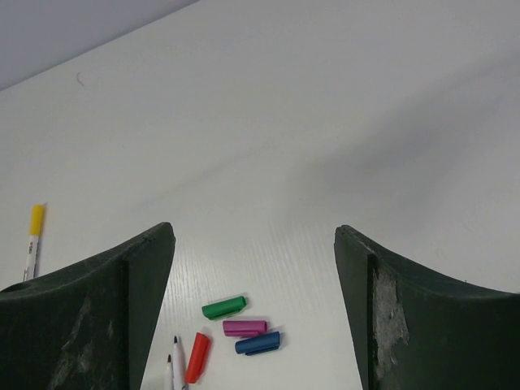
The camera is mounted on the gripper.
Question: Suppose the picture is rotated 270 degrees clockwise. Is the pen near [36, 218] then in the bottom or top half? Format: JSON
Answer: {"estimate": "bottom"}

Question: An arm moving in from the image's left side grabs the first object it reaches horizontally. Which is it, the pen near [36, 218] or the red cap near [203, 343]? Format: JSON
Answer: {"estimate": "the pen"}

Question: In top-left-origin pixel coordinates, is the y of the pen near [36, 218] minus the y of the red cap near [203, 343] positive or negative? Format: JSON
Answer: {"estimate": "negative"}

